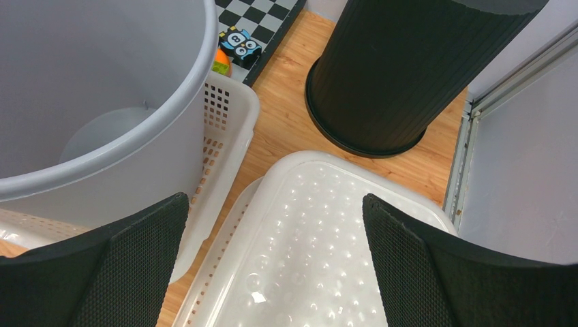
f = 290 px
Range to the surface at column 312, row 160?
13 in

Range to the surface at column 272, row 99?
20 in

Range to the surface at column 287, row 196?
12 in

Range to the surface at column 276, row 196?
12 in

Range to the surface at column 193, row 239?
12 in

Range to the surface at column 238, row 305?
10 in

